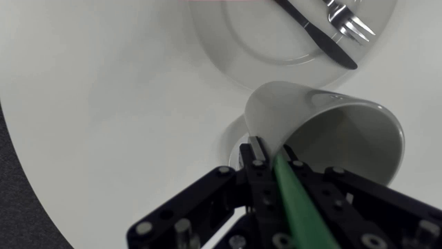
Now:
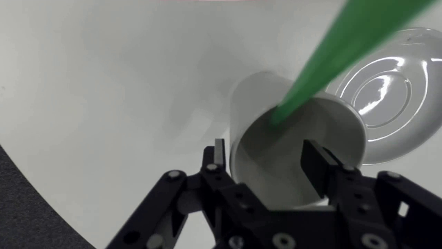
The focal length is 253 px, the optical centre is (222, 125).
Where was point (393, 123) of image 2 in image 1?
hidden
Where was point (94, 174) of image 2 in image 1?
[66, 159]
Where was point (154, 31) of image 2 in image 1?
[138, 79]
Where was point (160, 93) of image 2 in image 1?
[131, 118]
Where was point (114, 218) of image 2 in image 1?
[70, 196]
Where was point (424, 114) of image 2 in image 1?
hidden
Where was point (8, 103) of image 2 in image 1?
[21, 96]
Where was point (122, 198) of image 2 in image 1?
[81, 182]
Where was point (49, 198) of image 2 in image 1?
[24, 169]
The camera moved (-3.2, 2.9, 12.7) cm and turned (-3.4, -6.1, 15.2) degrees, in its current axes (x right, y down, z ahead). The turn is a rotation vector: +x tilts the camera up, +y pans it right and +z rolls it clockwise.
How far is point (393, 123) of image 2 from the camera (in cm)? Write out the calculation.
In image 1: hidden, so can't triangulate
Depth by eye ≈ 27.6 cm
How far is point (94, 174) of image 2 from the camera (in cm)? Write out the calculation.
In image 1: (66, 159)
Lens distortion: small
Corrected for the turn = (66, 159) rotated by (3.4, 6.1, -15.2) degrees = (113, 176)
Disparity in x = 113 - 94 = 19 px
Pixels from centre = 113 - 222 = -109 px
Depth = (focal length * move right - pixels from centre * move ahead) / disparity = (253 * (-3.2) - (-109) * 12.7) / 19 = (-809.6 - (-1384.3)) / 19 = 574.7 / 19 = 30.2 cm
